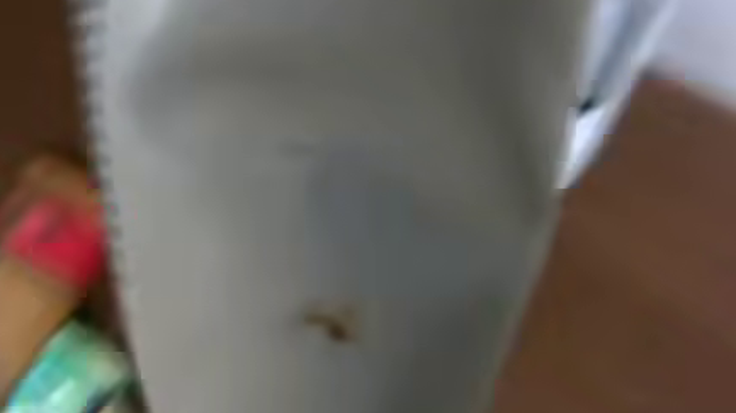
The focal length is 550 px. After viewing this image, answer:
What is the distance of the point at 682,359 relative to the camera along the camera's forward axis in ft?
1.146

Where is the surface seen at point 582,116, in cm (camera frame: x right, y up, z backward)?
(12.0, 5.1, -33.2)

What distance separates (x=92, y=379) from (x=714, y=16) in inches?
17.80

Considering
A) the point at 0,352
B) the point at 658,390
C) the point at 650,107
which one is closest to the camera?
the point at 0,352

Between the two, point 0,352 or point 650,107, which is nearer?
point 0,352

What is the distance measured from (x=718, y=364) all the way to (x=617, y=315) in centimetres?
6.0

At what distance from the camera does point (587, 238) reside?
37.5 cm

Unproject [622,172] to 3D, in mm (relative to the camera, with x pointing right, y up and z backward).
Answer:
(169, 22, -393)

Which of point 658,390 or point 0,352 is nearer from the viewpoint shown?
point 0,352

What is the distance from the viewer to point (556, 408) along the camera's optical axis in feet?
1.105

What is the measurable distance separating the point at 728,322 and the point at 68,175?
434 millimetres

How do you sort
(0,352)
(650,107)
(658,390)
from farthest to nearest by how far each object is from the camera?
(650,107)
(658,390)
(0,352)

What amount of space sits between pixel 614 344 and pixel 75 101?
416mm

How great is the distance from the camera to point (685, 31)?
404 millimetres

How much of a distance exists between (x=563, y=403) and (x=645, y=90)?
0.226 meters

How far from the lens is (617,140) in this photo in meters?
0.401

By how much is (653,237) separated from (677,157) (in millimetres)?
61

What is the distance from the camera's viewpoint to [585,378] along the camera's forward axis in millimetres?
344

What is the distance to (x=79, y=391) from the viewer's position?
12.11 inches

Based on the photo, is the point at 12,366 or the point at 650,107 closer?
the point at 12,366

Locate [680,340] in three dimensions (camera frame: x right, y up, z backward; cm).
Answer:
(18.6, -8.1, -35.3)

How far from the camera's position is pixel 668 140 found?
15.82 inches

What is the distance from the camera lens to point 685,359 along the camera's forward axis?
349 mm
